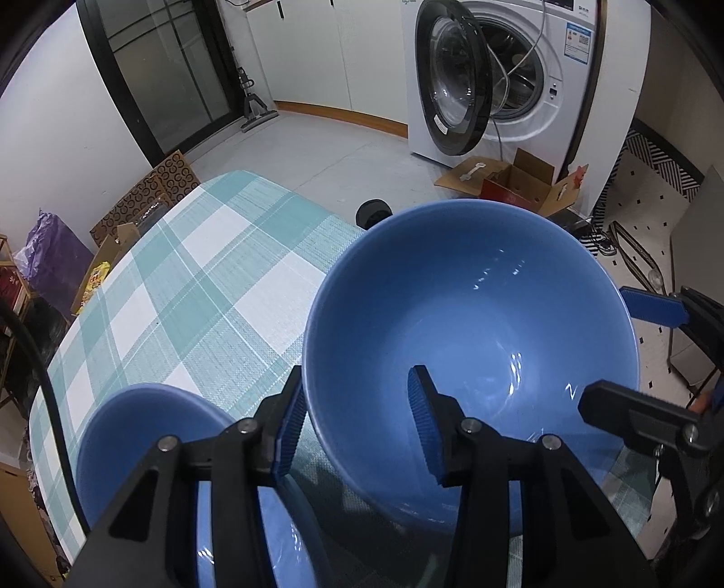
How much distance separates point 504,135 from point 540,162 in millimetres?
143

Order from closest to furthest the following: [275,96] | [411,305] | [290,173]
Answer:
[411,305] < [290,173] < [275,96]

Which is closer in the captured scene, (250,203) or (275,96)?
(250,203)

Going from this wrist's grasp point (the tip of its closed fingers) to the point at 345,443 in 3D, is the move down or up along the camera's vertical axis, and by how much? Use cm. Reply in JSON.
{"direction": "down", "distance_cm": 2.6}

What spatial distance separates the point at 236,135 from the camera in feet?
4.76

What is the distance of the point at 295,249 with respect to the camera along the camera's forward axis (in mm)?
259

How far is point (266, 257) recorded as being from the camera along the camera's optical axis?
0.851ft

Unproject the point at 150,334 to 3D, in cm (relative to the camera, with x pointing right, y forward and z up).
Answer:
(-22.6, 23.5, -3.7)

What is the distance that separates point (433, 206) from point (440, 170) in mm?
988

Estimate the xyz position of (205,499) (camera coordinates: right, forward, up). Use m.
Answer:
(-0.112, 0.140, -0.145)

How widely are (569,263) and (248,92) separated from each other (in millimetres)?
1928

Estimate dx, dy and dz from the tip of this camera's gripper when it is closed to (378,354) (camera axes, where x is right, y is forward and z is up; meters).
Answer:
(0.011, 0.031, 0.003)

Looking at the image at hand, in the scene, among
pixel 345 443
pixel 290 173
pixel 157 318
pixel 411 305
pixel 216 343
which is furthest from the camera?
pixel 290 173

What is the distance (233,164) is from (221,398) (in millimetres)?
1436

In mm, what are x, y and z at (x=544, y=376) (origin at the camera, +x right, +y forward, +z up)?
(120, 147, -49)

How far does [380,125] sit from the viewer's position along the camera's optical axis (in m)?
1.16

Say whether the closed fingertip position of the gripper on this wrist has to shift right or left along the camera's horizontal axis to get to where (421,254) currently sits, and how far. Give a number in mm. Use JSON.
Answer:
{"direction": "right", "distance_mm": 37}

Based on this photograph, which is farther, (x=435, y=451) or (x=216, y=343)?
(x=216, y=343)

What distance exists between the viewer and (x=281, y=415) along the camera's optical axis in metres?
0.09

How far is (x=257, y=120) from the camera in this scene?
144.1cm

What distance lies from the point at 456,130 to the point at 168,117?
1.61 metres

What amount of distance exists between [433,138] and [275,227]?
69.4 centimetres

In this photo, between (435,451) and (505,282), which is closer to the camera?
(435,451)

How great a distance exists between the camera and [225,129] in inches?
55.35

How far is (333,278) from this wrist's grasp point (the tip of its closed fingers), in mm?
47

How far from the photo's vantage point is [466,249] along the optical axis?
6.43 inches

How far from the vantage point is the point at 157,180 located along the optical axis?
0.78 m
